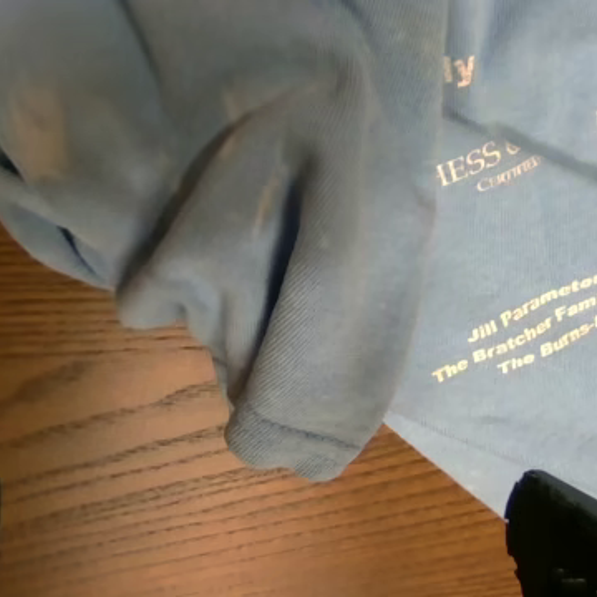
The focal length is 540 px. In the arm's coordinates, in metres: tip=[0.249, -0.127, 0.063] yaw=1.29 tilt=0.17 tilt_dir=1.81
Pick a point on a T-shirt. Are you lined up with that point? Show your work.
T-shirt: at (438, 198)
Where the gripper would land: (229, 380)
Offset right in the image ~ 0.060 m
Offset up in the image ~ 0.039 m
Image right, in the arm's axes = (cos(yaw), sin(yaw)) = (cos(1.29), sin(1.29)) = (0.277, 0.961)
Image up, in the arm's axes = (-sin(yaw), cos(yaw)) = (-0.961, 0.277)
Move = offset right * image right + offset up * image up = 0.060 * (0.277, 0.961) + 0.039 * (-0.961, 0.277) = (-0.021, 0.068) m
Target = tip + move = (0.249, -0.127) + (-0.021, 0.068) = (0.228, -0.059) m
Length of the move = sqrt((-0.021)**2 + 0.068**2) = 0.071 m
Lined up (within 0.02 m)? 0.071 >= 0.02, so no
